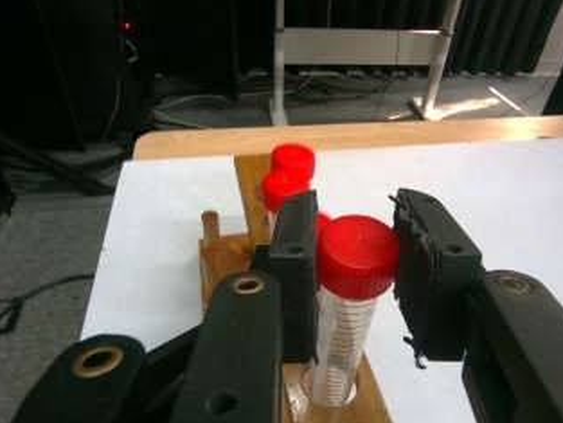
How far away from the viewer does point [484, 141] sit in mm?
508mm

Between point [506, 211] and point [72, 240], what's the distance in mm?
1189mm

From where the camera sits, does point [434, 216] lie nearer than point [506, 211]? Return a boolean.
true

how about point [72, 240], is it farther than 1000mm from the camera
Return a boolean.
true

